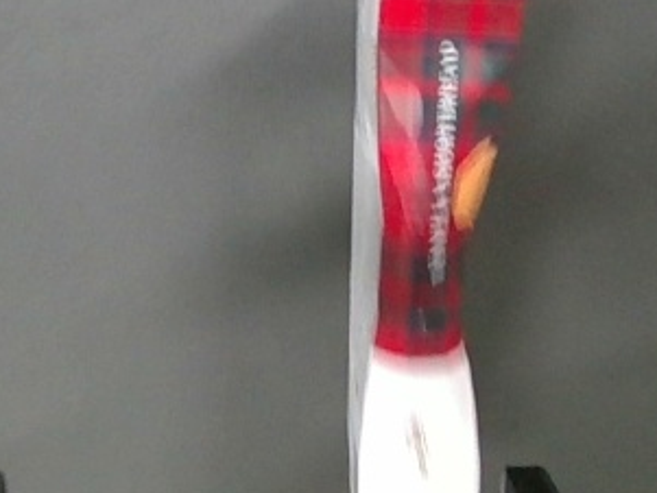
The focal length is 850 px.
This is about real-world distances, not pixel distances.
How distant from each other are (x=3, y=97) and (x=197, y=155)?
7.8 cm

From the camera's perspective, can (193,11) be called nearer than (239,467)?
Yes

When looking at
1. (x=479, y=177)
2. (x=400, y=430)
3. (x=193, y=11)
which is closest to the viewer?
(x=479, y=177)

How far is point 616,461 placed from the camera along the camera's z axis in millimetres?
395

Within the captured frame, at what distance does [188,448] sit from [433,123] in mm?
217

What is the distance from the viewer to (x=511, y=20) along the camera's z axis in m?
0.218

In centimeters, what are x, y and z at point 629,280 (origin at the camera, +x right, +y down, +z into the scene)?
(12.8, 1.4, 36.4)

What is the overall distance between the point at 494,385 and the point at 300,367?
86 mm

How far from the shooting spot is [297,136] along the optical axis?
33.6cm

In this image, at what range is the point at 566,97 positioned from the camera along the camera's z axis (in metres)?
0.336

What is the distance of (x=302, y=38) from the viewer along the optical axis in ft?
1.059

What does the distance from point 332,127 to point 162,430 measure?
155 millimetres

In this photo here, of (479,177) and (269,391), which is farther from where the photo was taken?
(269,391)

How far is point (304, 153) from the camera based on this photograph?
33.8 centimetres

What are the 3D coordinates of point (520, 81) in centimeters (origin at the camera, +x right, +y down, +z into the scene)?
(7.6, -6.5, 33.3)

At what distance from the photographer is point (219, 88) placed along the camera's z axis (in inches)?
12.90

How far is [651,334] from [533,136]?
0.107 m

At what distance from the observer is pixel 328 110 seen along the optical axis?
0.333 m

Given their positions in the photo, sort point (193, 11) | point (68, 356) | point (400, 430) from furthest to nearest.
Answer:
1. point (68, 356)
2. point (193, 11)
3. point (400, 430)

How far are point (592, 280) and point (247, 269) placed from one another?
146 millimetres

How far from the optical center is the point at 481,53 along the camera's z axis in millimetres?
219

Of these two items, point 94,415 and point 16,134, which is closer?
point 16,134

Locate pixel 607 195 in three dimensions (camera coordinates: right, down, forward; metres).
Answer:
(0.115, -0.021, 0.351)
